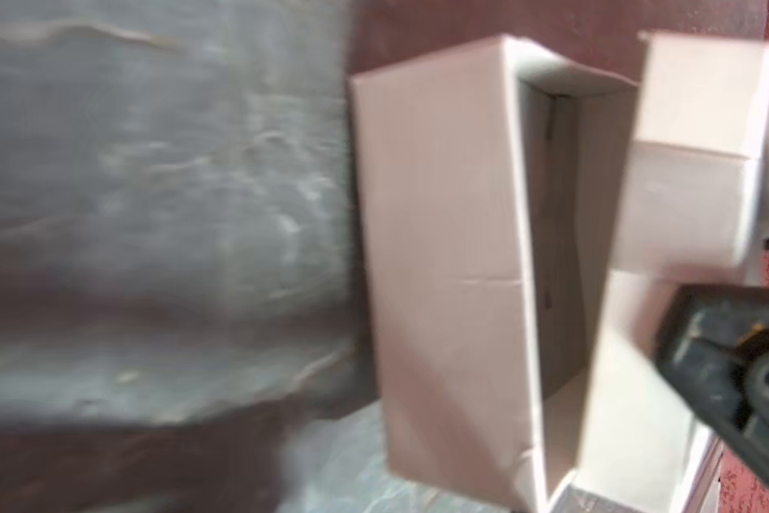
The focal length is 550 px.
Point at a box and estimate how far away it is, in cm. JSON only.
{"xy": [501, 140], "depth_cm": 8.6}
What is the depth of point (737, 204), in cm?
8.6
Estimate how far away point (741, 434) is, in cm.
8.6
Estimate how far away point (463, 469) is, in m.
0.097
